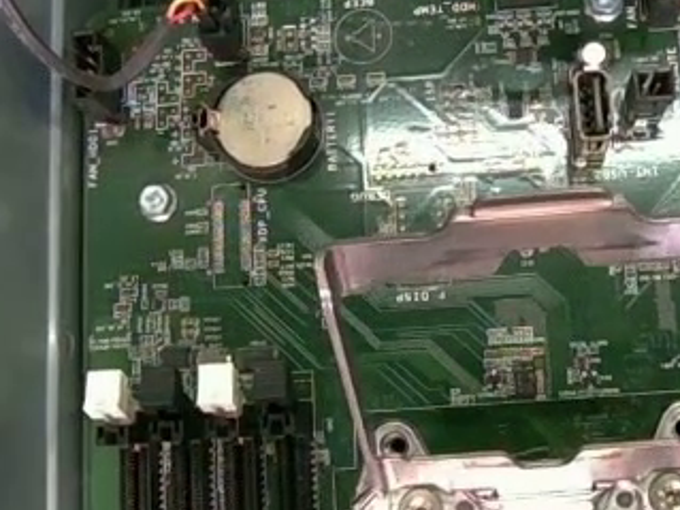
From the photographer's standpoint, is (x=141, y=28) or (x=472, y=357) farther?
(x=141, y=28)

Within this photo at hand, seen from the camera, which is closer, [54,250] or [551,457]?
[551,457]

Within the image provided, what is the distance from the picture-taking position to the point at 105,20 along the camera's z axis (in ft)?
0.632

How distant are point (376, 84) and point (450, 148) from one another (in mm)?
21

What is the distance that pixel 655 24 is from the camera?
16.8 centimetres

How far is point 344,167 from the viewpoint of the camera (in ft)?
0.577

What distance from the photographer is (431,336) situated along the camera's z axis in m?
0.165

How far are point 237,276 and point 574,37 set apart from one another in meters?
0.085

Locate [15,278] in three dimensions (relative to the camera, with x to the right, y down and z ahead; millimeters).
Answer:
(-59, 5, 164)

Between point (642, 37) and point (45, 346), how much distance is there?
5.28 inches

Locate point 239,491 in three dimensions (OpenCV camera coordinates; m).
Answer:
(-0.019, 0.045, 0.163)

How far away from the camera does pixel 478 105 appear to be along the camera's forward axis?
0.568ft

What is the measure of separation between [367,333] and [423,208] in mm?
28

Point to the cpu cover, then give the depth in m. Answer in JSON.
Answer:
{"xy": [538, 231], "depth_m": 0.103}

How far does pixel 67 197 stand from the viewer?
182 mm

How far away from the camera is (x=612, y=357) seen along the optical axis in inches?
6.19

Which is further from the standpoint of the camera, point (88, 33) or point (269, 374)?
point (88, 33)

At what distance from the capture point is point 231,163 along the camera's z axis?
7.00 inches
